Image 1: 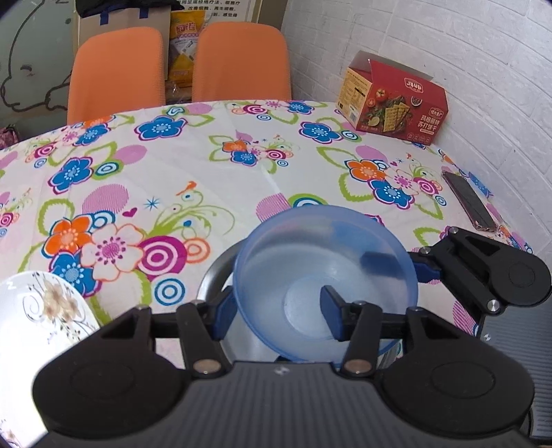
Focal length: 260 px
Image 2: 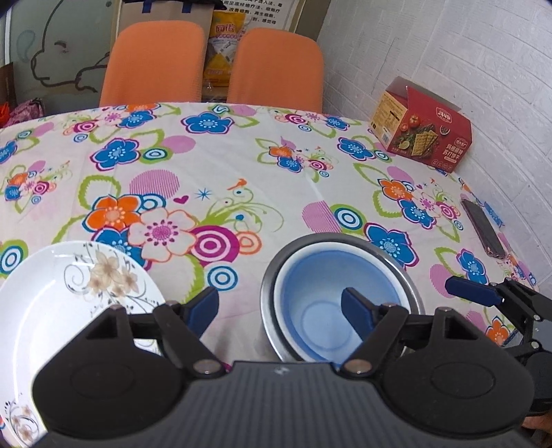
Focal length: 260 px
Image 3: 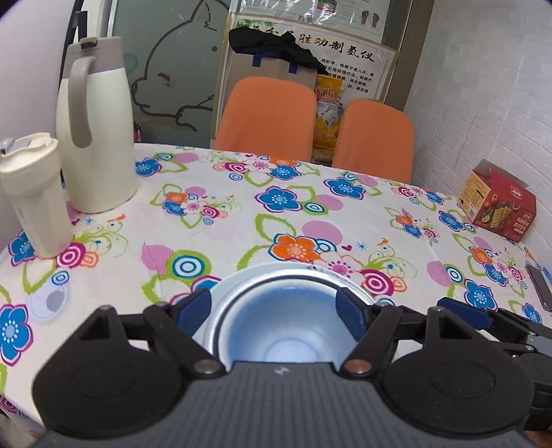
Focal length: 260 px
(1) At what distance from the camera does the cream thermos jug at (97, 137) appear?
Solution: 0.255 m
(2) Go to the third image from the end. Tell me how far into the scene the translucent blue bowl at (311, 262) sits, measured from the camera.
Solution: 0.146 m
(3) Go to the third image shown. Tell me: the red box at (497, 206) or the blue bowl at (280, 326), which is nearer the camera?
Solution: The blue bowl
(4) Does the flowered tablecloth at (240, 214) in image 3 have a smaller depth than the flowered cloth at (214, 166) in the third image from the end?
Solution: No
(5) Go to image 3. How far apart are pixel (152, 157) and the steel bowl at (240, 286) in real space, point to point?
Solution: 0.420 m
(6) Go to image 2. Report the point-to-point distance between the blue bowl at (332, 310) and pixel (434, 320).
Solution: 0.151 m
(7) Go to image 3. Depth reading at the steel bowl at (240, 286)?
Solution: 0.203 m
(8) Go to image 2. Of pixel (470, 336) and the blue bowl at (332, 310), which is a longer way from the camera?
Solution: The blue bowl at (332, 310)
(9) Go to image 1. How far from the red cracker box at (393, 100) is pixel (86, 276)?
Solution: 0.571 m
